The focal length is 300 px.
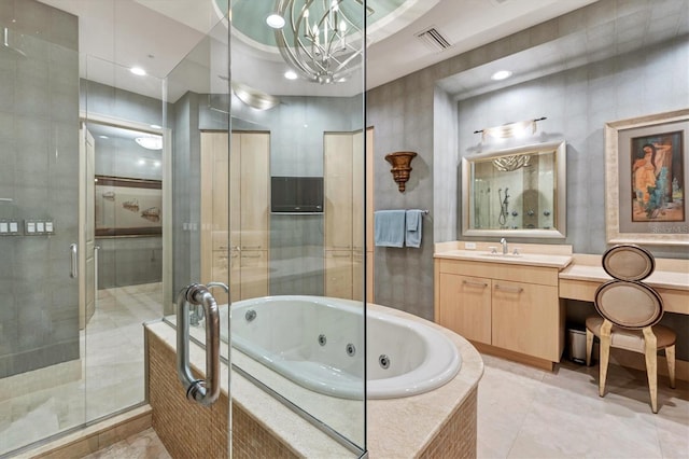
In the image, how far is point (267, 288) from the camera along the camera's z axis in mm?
1807

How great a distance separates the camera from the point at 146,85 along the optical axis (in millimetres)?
2873

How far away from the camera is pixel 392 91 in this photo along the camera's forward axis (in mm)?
3211

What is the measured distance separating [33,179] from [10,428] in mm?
1528

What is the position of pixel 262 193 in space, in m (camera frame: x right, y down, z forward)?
(-0.48, -0.21, 1.75)

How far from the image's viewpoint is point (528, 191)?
2764mm

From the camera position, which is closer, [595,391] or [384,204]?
[595,391]

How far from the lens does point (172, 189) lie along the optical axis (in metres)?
2.69

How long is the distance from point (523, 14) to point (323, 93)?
1678 millimetres

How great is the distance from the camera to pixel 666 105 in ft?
7.09

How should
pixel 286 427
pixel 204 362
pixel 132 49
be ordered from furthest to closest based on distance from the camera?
pixel 132 49
pixel 204 362
pixel 286 427

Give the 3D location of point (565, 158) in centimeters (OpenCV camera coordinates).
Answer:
(189, -60, 255)

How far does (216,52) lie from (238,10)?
2.57 ft

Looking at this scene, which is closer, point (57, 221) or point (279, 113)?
point (279, 113)

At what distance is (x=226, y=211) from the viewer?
1807 mm

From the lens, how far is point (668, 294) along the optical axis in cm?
182

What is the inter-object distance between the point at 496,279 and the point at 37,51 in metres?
3.76

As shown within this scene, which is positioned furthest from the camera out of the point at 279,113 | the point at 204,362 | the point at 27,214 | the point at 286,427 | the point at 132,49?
the point at 132,49

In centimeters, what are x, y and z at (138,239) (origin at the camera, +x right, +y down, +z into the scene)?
(-189, 9, 274)

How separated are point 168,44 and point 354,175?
2.38 meters

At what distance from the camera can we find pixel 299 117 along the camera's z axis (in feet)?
5.56

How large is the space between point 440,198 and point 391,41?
145 centimetres
